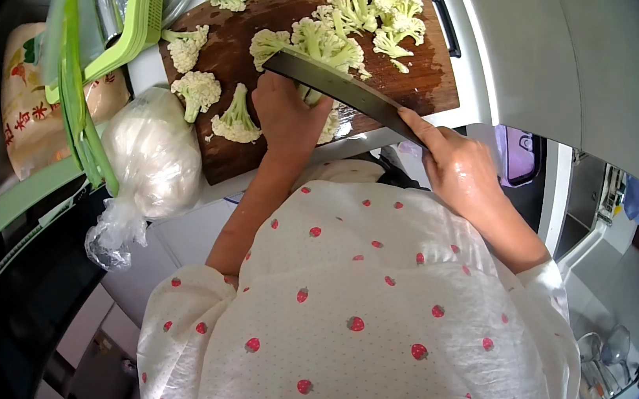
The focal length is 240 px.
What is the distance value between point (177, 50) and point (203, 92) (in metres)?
0.082

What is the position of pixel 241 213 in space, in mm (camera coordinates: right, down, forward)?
(-97, 18, 292)

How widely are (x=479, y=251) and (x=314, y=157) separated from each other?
0.281m

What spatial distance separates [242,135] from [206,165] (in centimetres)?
10.9

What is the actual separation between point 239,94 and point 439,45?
327 mm

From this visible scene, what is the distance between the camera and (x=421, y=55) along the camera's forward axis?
1.004ft

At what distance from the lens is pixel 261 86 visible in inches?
10.12

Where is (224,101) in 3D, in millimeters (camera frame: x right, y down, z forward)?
(-144, -147, 323)

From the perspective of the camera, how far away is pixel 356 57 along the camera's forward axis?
280mm

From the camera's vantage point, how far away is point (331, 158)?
388mm

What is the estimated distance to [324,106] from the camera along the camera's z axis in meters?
0.266

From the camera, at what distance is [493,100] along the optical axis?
0.317 metres

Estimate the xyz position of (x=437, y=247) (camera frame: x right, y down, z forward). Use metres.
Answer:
(0.095, 0.039, 0.176)

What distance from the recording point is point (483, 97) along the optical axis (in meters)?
0.329

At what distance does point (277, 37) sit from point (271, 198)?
0.225m

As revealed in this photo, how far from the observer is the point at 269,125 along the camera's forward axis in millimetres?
265

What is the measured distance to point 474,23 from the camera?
262 mm
